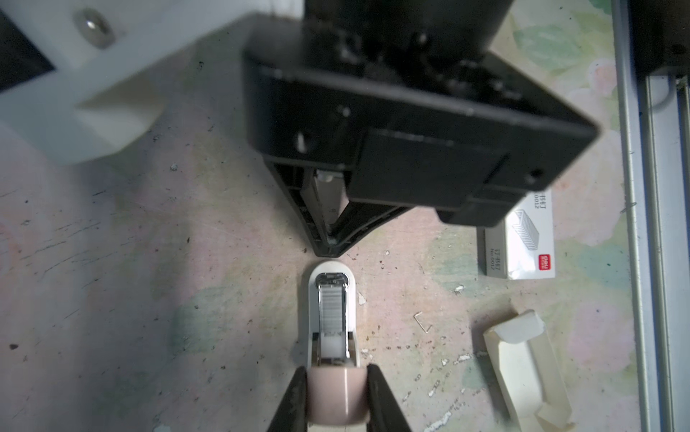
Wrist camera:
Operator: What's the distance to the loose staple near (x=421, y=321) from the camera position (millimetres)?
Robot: ~152 mm
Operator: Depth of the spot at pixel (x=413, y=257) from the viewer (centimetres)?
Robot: ~15.2 cm
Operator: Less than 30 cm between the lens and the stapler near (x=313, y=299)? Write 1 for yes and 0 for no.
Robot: 1
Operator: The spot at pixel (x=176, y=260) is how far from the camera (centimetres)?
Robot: ~14.2 cm
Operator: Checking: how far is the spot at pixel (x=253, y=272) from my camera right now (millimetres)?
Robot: ~145 mm
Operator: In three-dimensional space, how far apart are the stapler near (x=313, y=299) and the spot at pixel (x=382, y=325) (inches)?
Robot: ~1.8 in
